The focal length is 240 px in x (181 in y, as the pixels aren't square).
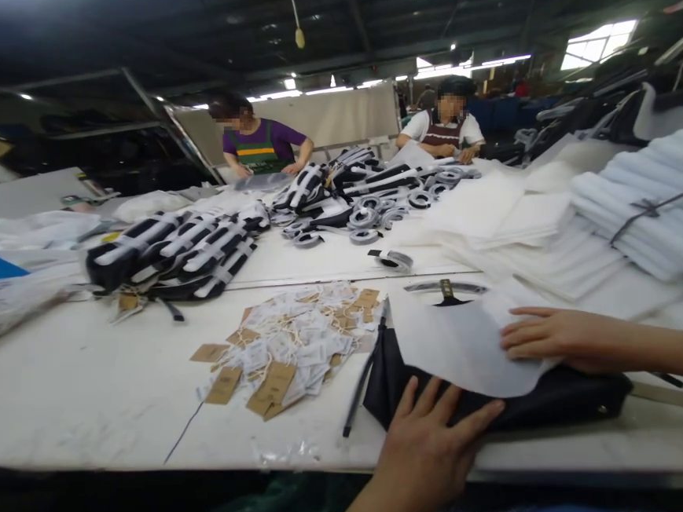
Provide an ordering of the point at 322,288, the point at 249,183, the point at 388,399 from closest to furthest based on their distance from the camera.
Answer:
the point at 388,399
the point at 322,288
the point at 249,183

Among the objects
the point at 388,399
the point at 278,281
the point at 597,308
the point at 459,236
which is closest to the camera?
the point at 388,399

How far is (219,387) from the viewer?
1.509ft

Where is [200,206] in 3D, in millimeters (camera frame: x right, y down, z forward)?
(-717, -346, 1405)

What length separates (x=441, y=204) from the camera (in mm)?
648

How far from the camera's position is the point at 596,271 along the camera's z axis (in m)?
0.400

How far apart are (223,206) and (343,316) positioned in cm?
111.0

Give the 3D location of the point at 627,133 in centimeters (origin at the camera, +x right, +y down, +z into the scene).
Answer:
(77.7, -44.3, 52.7)

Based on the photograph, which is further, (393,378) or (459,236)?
(459,236)

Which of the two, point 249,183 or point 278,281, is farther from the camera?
point 249,183

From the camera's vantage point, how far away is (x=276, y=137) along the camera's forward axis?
1546mm

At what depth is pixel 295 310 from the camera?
0.559 meters

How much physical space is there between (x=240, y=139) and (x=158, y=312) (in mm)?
1414

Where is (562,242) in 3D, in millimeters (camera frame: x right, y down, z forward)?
(481, -39, 457)

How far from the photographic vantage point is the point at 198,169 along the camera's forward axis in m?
2.863

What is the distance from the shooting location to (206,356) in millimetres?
532

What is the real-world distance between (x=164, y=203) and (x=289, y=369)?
4.521 feet

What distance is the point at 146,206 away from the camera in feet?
4.411

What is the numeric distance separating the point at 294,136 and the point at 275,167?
0.922 feet

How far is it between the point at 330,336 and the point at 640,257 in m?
0.603

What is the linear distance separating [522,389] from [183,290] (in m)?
0.708

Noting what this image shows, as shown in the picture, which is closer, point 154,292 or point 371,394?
point 371,394

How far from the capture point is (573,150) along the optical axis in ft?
2.102
